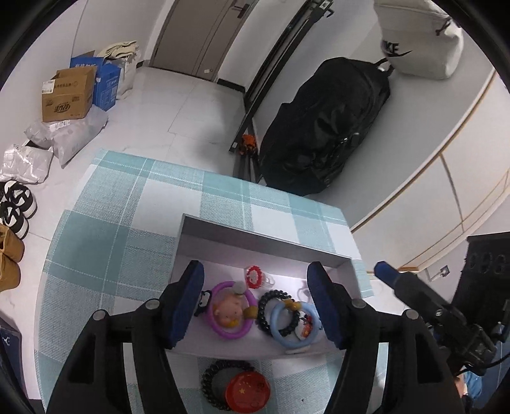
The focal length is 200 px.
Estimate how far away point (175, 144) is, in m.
0.933
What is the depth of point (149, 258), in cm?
16.3
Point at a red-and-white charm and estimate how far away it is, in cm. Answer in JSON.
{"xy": [253, 276], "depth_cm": 18.8}
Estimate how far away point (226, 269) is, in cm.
19.2
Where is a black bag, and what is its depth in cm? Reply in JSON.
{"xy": [322, 127], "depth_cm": 39.0}
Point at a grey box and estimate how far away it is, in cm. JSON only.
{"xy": [255, 237], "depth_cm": 16.2}
